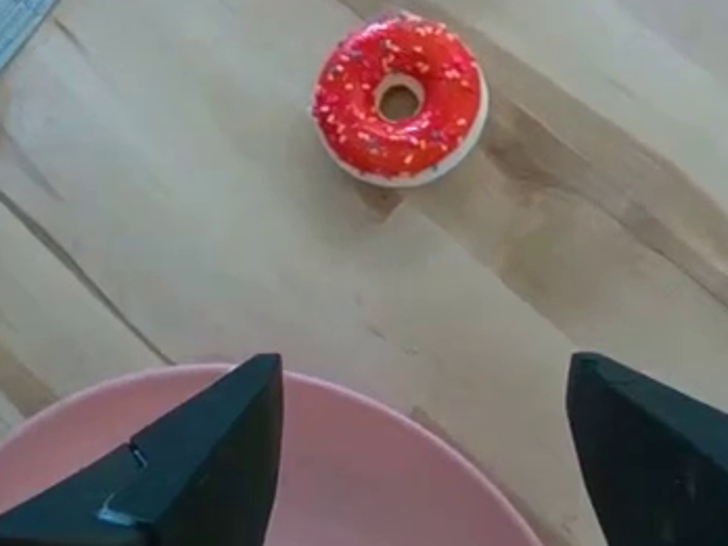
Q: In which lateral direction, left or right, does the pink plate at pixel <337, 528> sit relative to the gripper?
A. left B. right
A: A
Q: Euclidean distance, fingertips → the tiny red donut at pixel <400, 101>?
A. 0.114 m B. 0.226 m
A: A
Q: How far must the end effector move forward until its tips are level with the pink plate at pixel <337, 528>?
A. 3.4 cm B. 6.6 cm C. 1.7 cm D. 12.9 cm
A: B
